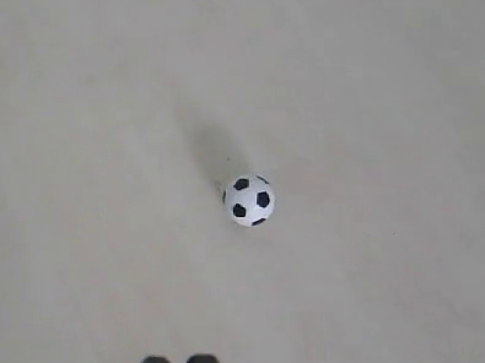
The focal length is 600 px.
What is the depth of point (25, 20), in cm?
55.3
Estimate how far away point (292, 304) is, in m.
0.394
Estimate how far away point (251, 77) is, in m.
0.482
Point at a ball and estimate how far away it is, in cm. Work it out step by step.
Position in the image: (248, 195)
Opposite edges: (241, 177), (257, 225)
Span in pixels = sqrt((257 - 241)^2 + (225 - 177)^2) = 51 px
Real span ≈ 3.4 cm
Distance from the camera = focal length * real span / span in pixels = 600 * 3.4 / 51 = 40.0 cm
